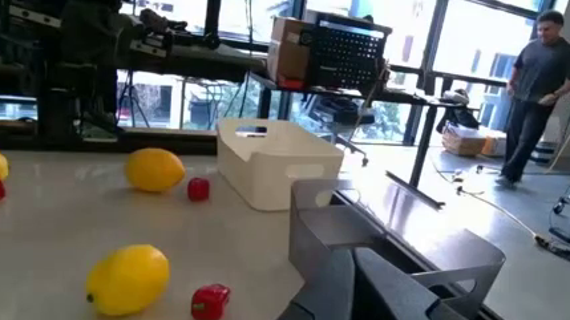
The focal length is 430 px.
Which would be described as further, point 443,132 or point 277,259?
point 443,132

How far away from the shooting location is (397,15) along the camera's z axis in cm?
409.6

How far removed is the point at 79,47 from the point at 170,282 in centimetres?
29.3

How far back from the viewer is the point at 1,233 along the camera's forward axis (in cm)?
43.6

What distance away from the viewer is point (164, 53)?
58.4cm

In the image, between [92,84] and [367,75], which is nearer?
[92,84]

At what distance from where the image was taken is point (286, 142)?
0.74m

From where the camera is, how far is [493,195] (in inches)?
143.47

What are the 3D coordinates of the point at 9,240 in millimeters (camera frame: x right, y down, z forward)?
(-262, 78, 425)

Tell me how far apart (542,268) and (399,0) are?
2725mm

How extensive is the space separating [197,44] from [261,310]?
39.0 centimetres

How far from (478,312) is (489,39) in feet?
15.78

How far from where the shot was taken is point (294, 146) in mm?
729

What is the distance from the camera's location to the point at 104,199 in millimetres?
542

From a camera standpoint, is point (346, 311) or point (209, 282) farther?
point (209, 282)

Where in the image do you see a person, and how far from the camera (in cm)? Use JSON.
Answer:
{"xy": [544, 85], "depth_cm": 358.6}

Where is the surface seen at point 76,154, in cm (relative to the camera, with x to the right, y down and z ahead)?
(-32.0, -0.7, 68.9)

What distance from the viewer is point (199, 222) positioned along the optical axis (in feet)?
1.70
